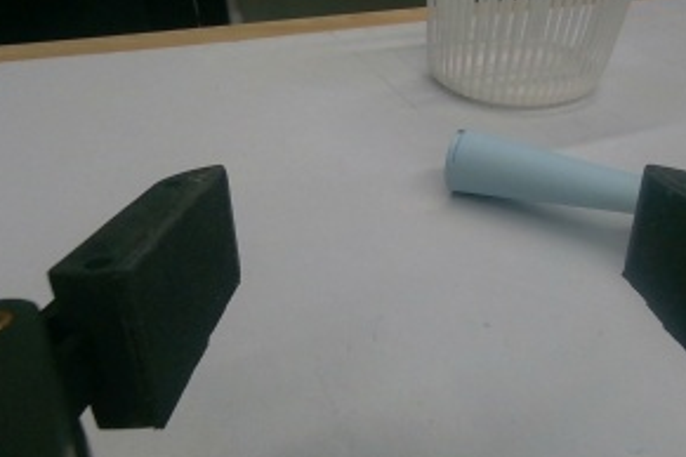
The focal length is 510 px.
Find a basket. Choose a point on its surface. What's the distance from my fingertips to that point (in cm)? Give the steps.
Where the fingertips would meet: at (430, 206), depth ≈ 10.8 cm
Basket: at (526, 1), depth ≈ 28.6 cm
Forward = object depth − fingertip depth = 28.6 − 10.8 = 17.8 cm
Right of the fingertips ≈ 6.2 cm
Down from the fingertips ≈ -12.3 cm
Total distance = √(forward² + right² + down²) = √(17.8² + 6.2² + (-12.3)²) = 22.5 cm
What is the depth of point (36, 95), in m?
0.305
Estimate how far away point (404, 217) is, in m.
0.239
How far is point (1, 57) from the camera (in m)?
0.388
